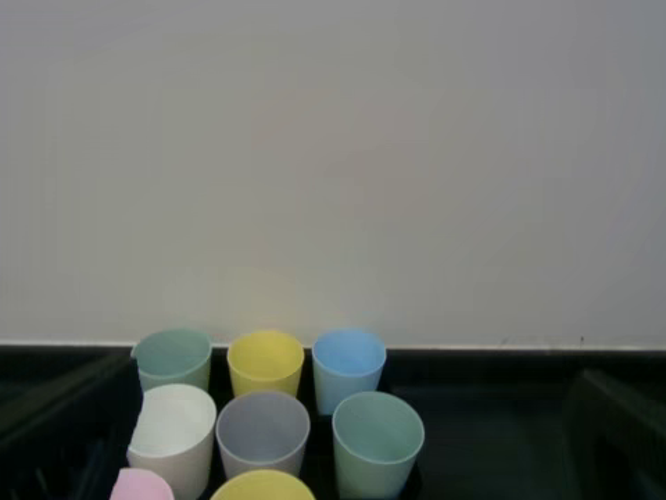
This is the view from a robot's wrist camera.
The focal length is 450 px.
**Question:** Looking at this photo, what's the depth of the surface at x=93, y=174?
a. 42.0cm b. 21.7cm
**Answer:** a.

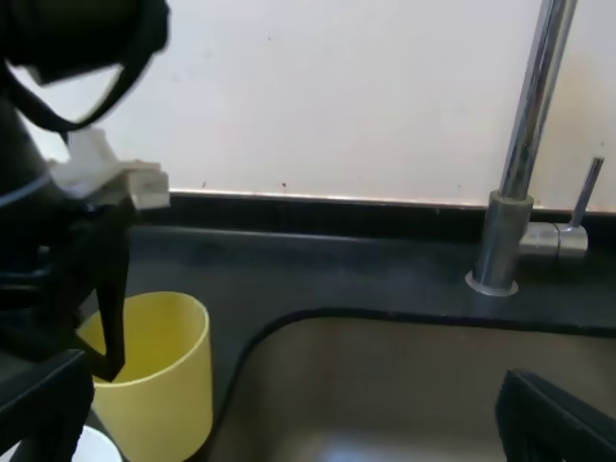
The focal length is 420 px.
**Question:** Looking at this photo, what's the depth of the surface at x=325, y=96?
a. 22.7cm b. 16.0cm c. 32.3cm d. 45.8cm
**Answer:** d.

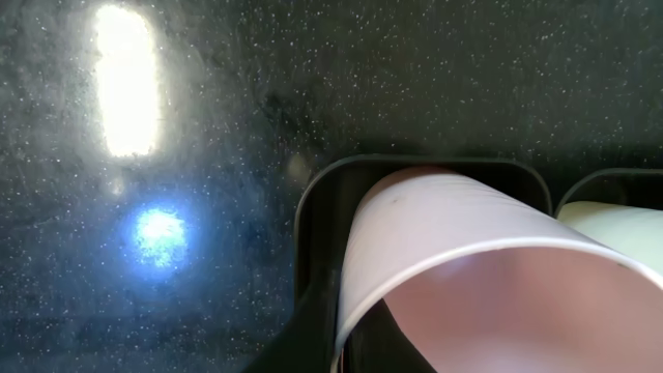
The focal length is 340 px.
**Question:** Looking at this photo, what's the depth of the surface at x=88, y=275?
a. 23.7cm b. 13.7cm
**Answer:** b.

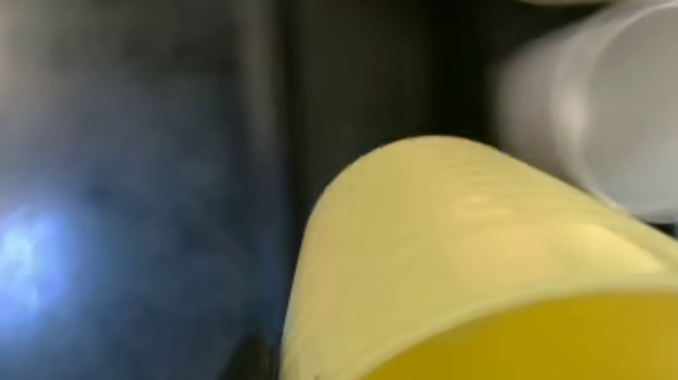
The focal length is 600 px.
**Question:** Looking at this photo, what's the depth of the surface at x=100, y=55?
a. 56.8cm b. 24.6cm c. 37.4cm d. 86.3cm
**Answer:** b.

